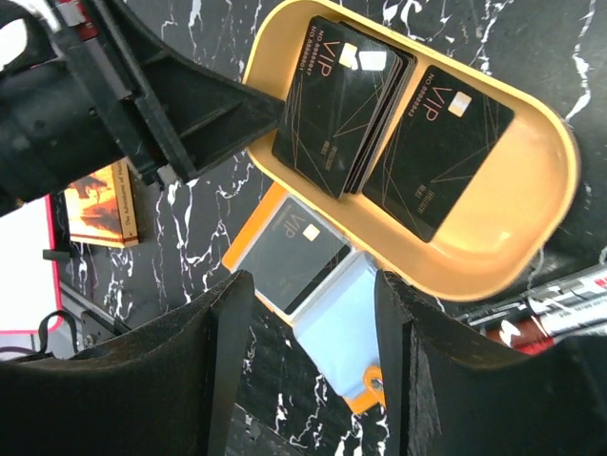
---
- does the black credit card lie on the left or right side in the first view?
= right
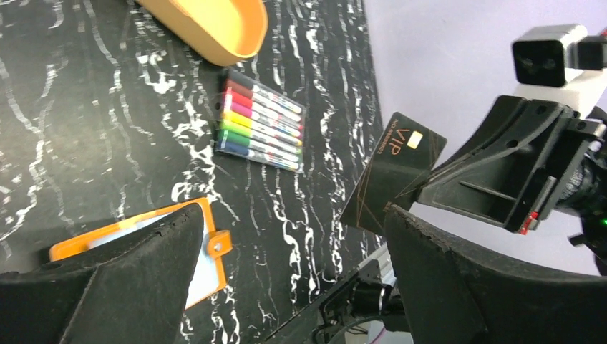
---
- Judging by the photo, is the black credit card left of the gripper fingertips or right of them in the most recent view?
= right
